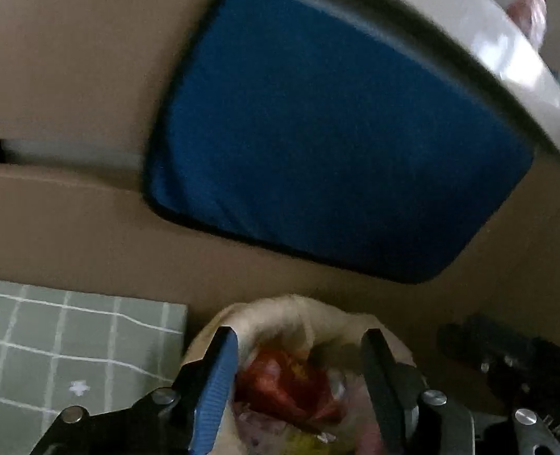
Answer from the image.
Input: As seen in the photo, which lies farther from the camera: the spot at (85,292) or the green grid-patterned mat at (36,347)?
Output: The spot at (85,292).
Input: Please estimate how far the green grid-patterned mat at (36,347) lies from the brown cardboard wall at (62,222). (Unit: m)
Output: 0.102 m.
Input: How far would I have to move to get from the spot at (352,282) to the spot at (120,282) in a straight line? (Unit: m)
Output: 0.237 m.
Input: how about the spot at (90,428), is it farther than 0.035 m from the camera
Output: Yes.
